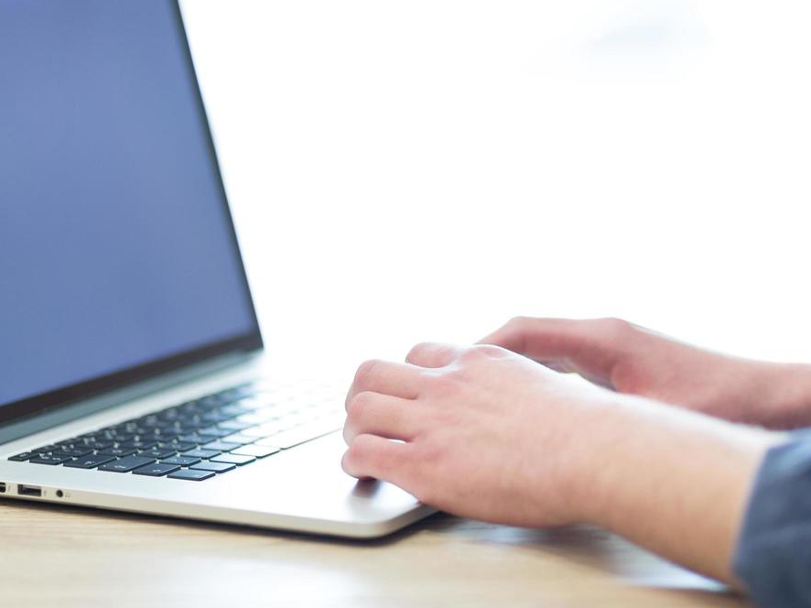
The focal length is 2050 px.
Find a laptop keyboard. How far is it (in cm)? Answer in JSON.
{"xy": [200, 433], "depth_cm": 92.0}
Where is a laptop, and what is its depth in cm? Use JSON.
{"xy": [49, 238], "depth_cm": 98.4}
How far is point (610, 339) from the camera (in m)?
0.928
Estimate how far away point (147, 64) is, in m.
1.073
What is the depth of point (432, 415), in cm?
83.3
